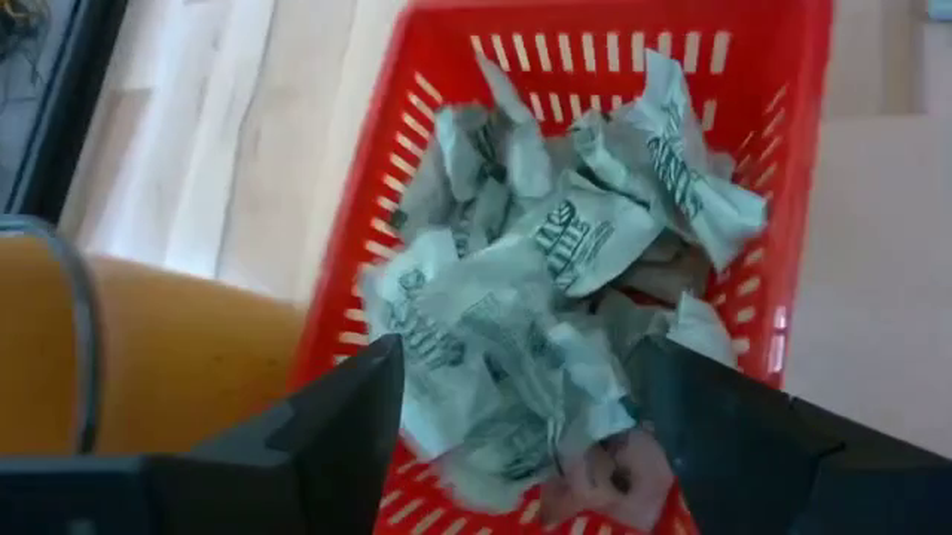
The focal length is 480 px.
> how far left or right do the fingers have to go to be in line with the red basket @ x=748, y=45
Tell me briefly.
Estimate: 5.8 centimeters right.
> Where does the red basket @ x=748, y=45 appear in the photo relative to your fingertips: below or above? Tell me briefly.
In the photo, the red basket @ x=748, y=45 is above the fingertips.
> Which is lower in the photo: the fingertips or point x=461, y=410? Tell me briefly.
Point x=461, y=410 is lower in the photo.
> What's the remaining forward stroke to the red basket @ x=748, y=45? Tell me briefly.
3.7 centimeters from the fingertips.
